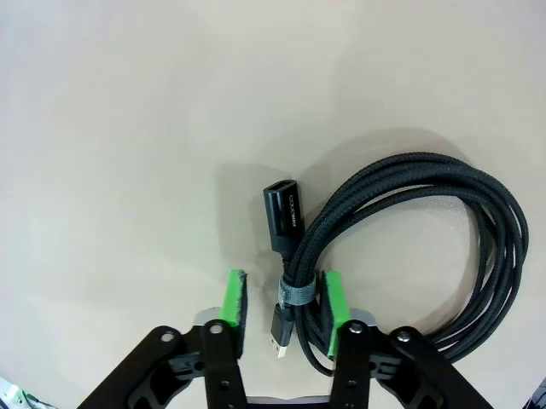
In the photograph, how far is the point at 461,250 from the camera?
0.480 feet

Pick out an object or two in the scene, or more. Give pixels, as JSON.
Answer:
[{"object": "braided cable", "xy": [401, 179]}]

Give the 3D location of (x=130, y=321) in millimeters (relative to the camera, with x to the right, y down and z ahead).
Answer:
(-98, 75, 188)

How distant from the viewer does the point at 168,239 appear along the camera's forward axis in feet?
0.53

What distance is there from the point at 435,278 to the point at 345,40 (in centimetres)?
13.1

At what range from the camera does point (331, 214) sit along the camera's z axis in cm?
13.1

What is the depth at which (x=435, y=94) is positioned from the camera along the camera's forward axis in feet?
0.39

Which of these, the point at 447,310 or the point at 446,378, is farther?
the point at 447,310

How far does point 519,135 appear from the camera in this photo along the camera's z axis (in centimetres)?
12.0

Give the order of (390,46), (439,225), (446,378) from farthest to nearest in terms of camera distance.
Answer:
(439,225) → (390,46) → (446,378)

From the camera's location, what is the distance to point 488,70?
11.1 cm

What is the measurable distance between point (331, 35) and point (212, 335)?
127 mm

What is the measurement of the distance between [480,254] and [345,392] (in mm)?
116

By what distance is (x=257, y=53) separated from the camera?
0.12 m

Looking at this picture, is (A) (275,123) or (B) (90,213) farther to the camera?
(B) (90,213)

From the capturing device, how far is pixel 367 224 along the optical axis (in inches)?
5.75

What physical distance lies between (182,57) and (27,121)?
0.11 m

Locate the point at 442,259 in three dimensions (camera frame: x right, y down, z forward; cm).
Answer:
(9.2, 2.6, 15.0)
